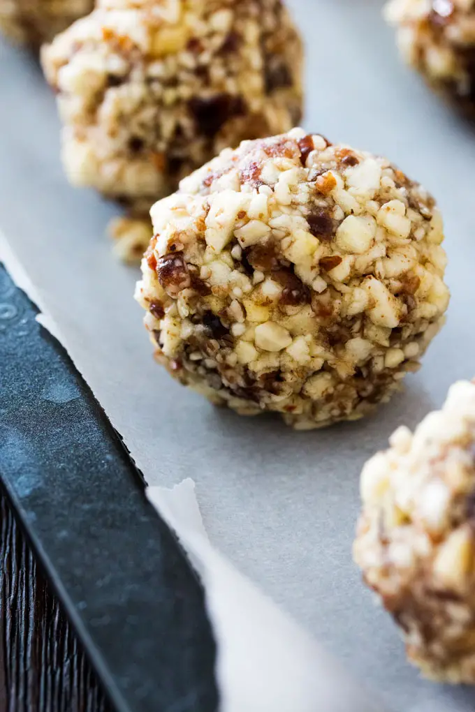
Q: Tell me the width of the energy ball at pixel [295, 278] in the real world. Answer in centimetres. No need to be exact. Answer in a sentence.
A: To fit around the energy ball at pixel [295, 278], the fingers should spread 3 centimetres.
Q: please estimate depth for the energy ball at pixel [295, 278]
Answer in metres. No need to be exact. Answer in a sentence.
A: From the viewpoint of this photo, the energy ball at pixel [295, 278] is 0.15 metres away.
